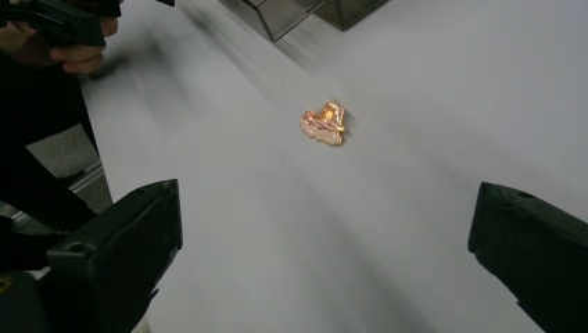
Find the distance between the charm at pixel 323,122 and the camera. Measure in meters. approximately 0.215 meters
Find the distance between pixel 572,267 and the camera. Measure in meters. approximately 0.061 meters
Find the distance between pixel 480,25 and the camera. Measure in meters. approximately 0.227 meters
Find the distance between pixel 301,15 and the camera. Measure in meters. approximately 0.239 meters
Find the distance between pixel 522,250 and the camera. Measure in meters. approximately 0.073 meters
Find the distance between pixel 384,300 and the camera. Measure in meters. approximately 0.156 meters
